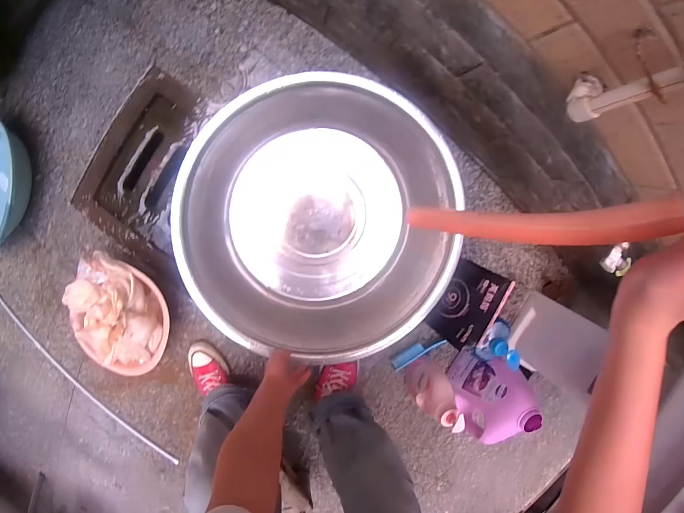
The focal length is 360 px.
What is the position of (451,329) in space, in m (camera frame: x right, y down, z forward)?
(0.234, 0.157, 0.738)

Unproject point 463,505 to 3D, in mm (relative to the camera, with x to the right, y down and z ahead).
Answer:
(444, 956, 1078)

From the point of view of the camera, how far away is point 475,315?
0.705m

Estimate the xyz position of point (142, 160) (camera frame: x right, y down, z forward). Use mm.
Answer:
(-476, -232, 739)

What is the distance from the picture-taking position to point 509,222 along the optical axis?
11.89 inches

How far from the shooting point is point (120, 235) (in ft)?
2.488

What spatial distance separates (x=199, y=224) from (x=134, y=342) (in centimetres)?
29.5

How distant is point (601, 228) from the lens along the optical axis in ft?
0.657

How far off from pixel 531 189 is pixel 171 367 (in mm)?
990

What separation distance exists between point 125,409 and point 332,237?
76.8 cm

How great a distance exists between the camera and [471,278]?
28.64 inches

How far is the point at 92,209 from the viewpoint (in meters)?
0.729

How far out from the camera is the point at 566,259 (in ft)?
2.966

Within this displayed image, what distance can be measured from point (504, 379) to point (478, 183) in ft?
1.586

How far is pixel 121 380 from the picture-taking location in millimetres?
829

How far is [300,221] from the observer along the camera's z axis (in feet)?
2.685

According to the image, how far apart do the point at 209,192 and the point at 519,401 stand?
2.587ft
